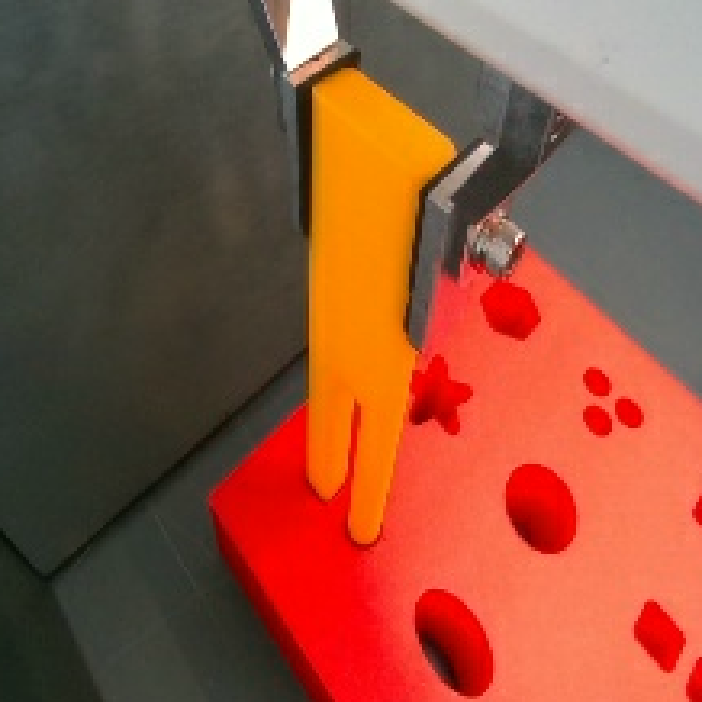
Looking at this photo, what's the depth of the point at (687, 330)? It's about 15.0in away.
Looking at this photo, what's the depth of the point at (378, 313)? It's about 5.8in away.
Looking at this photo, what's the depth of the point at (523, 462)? It's about 10.0in away.
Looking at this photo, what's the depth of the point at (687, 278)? It's about 16.1in away.
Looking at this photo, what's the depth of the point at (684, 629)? It's about 8.8in away.
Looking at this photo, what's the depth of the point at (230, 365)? It's about 11.7in away.
